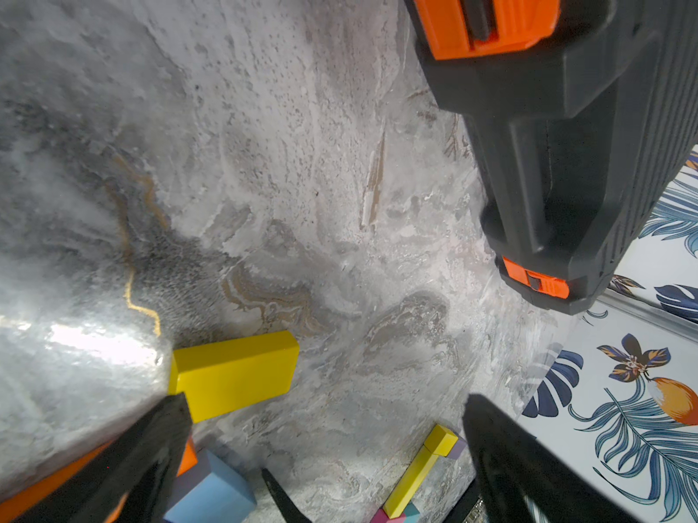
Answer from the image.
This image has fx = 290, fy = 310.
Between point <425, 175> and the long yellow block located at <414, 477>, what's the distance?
Approx. 35.7 cm
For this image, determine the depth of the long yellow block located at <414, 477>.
Approx. 38.1 cm
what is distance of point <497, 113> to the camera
Approx. 13.7 cm
